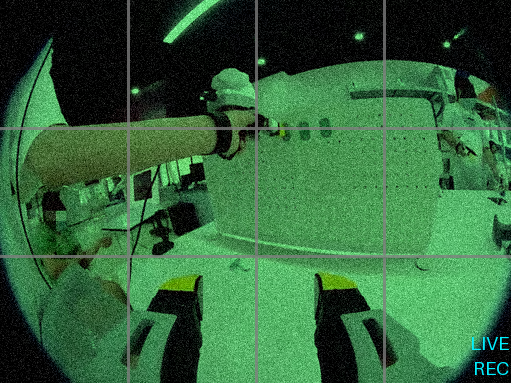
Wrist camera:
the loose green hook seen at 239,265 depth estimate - 42 cm
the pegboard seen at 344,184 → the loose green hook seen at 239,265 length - 33 cm
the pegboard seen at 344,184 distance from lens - 34 cm
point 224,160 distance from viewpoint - 53 cm
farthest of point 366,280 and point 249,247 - point 249,247
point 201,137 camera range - 18 cm
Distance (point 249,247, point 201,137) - 41 cm
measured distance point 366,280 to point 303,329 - 17 cm
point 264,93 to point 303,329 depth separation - 241 cm
